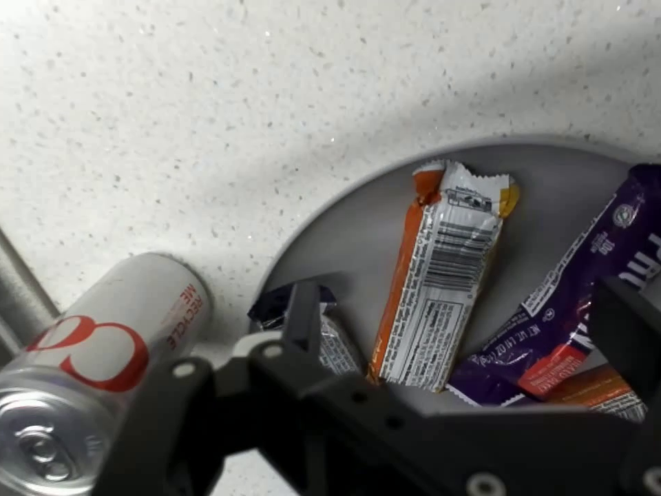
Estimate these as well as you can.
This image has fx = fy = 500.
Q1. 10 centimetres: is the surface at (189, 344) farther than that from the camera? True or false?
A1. True.

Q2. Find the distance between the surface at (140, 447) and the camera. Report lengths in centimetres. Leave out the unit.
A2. 8.6

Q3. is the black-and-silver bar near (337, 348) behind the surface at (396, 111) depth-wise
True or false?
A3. True.

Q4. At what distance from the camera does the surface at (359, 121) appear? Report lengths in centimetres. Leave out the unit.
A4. 22.7

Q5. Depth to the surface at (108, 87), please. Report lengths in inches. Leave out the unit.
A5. 9.2

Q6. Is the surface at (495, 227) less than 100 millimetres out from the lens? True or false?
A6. False.

